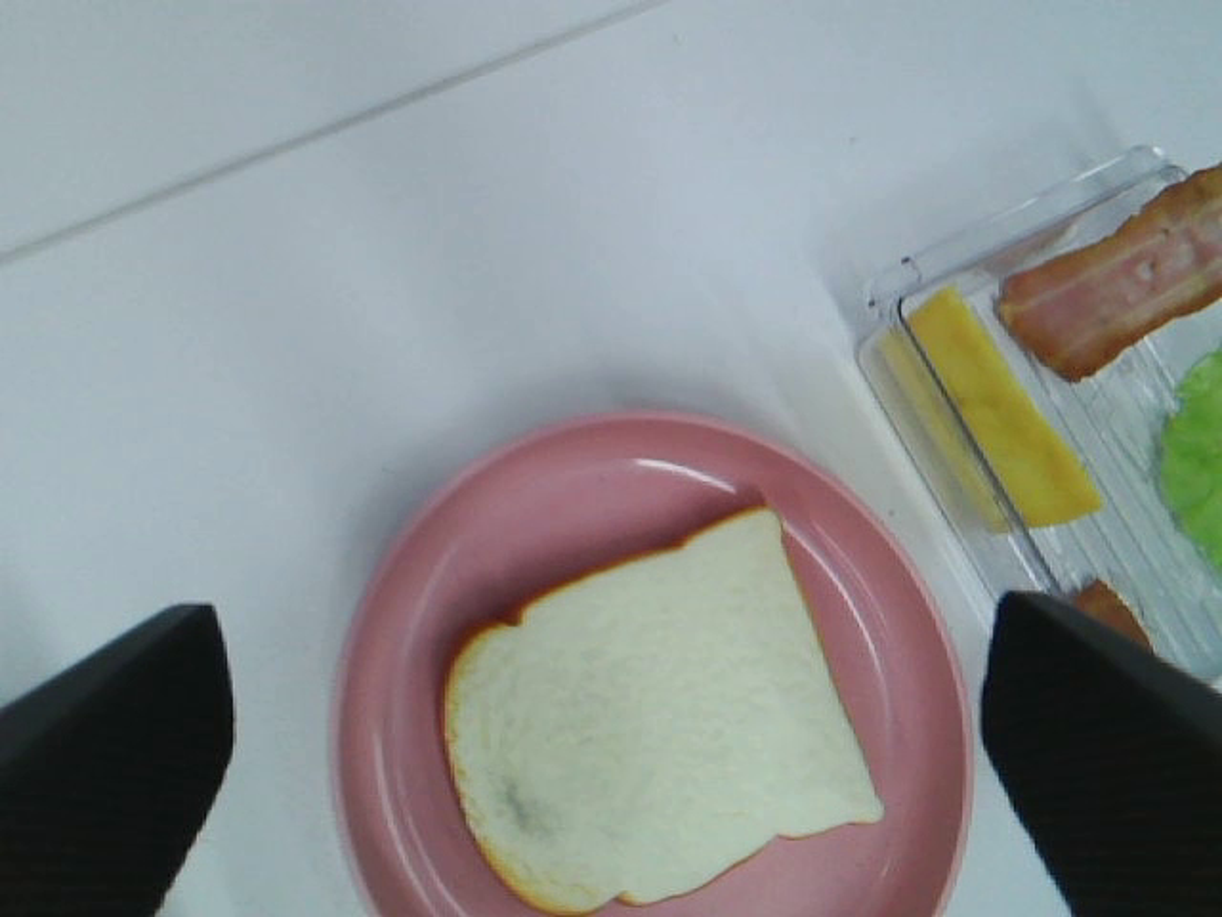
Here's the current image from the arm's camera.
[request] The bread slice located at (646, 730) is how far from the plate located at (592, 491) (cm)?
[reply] ~8.4 centimeters
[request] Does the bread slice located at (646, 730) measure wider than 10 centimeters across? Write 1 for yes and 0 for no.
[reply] 1
